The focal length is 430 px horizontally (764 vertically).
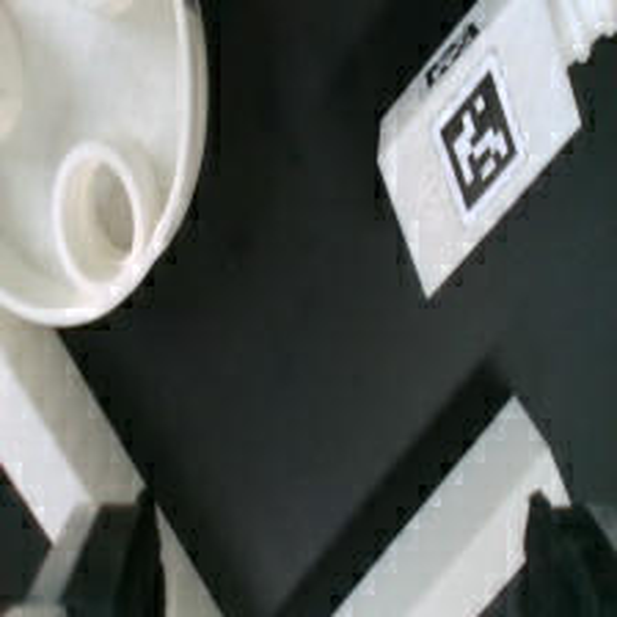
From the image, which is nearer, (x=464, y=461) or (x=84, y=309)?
(x=84, y=309)

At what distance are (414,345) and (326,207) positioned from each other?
5.5cm

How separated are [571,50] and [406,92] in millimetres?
59

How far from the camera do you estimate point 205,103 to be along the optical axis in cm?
17.2

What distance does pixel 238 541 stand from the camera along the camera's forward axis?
21.6 cm

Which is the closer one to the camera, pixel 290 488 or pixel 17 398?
pixel 17 398

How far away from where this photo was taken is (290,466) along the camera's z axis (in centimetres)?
21.0

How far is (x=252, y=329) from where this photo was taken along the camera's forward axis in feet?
0.65

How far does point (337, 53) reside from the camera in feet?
0.59

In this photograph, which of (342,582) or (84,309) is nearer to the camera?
(84,309)

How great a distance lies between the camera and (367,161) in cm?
18.7

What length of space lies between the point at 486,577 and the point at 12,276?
8.05 inches

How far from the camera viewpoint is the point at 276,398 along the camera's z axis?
0.668 feet

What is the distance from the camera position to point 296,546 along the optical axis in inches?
8.55

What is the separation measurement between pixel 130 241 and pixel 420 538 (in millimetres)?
150

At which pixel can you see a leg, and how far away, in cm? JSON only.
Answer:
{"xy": [475, 152], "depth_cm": 15.4}

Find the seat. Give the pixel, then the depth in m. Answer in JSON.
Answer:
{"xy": [84, 125], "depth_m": 0.171}

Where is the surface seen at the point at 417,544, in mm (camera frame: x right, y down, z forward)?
(49, 63, 204)

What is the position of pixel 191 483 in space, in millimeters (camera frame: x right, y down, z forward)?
(-58, 49, 209)
